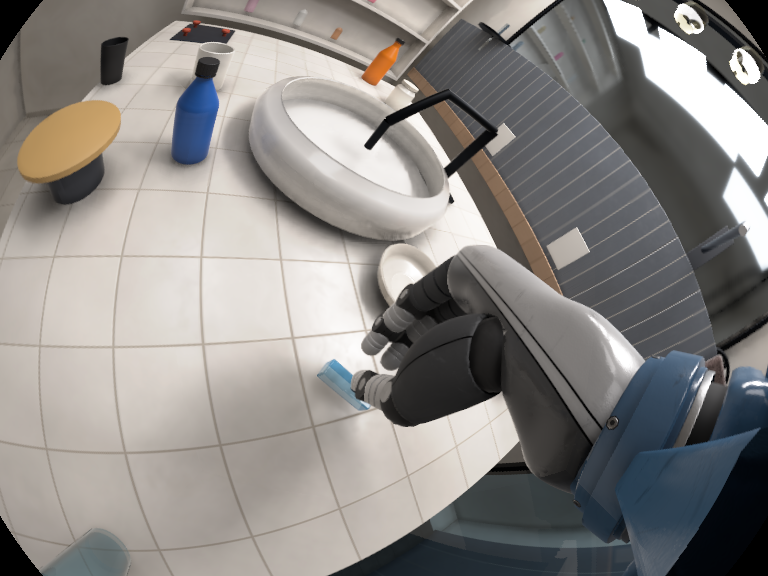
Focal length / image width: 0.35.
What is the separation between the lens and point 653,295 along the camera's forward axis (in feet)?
1.778

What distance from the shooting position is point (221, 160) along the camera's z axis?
0.318 m

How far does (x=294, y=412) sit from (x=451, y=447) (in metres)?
0.236

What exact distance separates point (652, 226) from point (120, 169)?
4.098 feet

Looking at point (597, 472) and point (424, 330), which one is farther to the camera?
point (424, 330)

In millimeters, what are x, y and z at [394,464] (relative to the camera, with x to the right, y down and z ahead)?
(13, 215, 279)

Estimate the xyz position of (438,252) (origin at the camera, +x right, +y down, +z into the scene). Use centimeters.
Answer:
(10.9, -7.1, 52.9)

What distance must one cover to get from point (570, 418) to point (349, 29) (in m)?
1.880

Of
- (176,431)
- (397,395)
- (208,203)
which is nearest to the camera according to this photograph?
(397,395)

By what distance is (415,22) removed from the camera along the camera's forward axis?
1.078m

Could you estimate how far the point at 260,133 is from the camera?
0.307 metres

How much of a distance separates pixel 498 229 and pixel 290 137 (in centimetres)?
103.2

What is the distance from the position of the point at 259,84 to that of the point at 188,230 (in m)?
0.452

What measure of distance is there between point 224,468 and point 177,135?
15.21 inches

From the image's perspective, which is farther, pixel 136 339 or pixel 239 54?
pixel 239 54

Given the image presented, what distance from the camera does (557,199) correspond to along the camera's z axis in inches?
31.68

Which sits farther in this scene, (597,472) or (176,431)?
(176,431)

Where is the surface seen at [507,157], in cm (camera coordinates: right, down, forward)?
(51.5, -54.4, 95.0)

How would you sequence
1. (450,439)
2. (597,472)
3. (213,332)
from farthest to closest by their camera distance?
(450,439) → (213,332) → (597,472)

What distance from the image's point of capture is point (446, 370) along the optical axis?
10.2 cm

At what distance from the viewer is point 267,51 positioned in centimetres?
54.9

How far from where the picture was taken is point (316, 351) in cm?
29.4

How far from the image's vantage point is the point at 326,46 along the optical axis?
1.049 m
